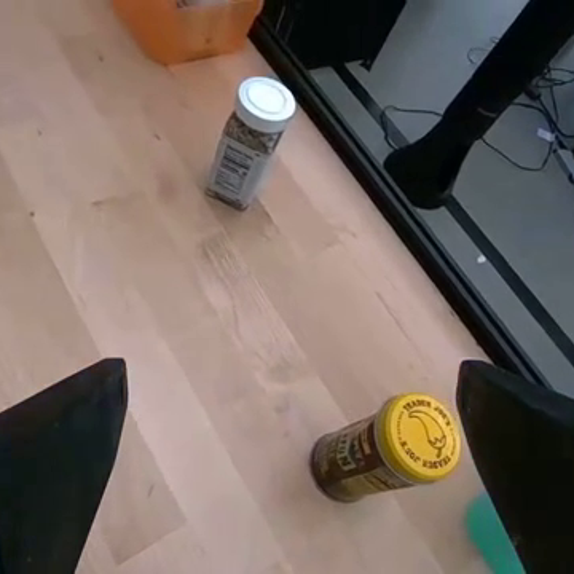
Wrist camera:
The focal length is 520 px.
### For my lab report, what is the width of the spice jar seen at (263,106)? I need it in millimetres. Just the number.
41

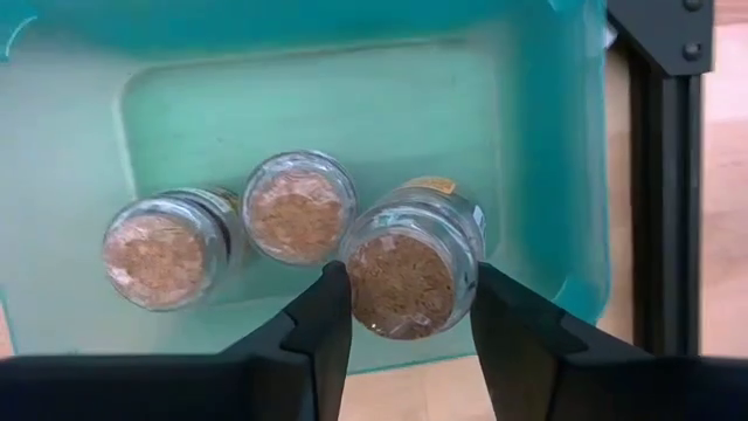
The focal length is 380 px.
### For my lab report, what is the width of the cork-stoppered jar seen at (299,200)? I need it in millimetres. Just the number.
36

